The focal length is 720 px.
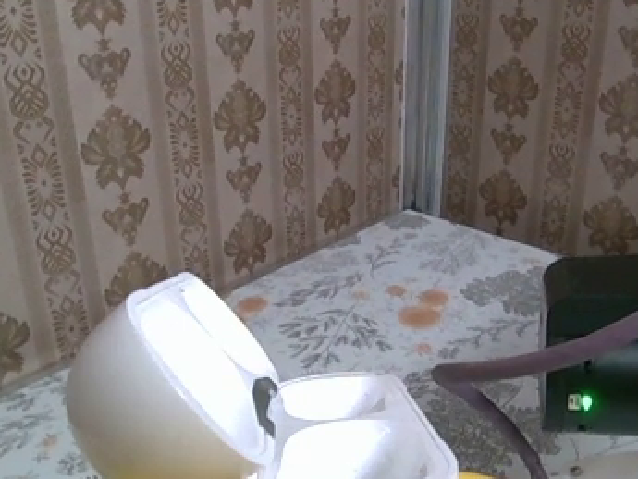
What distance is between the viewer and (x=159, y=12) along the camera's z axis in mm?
631

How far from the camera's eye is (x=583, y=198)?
82.1cm

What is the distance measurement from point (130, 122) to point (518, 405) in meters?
0.403

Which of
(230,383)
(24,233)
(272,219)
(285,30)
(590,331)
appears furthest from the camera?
(272,219)

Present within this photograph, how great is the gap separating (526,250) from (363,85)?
10.60 inches

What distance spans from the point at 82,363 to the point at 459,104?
2.871 feet

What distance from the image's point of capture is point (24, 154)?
1.893 feet

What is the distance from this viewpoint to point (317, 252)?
0.805 metres

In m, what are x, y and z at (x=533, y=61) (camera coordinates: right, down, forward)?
(0.245, -0.202, 0.812)

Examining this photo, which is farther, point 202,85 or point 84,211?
point 202,85

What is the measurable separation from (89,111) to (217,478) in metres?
0.584

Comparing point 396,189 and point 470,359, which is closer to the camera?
point 470,359

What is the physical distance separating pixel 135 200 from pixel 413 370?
0.961 feet

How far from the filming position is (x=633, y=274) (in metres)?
0.275

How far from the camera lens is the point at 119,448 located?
0.213ft

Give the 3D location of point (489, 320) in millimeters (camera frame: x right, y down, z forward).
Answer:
(158, 76, 664)

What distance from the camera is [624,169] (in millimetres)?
776

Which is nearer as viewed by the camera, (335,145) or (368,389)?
(368,389)

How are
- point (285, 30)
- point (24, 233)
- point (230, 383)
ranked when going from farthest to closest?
point (285, 30) → point (24, 233) → point (230, 383)

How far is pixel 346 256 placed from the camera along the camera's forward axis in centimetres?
79.8

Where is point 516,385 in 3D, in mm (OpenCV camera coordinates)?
(159, 117, 570)

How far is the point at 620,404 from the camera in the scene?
26.8cm
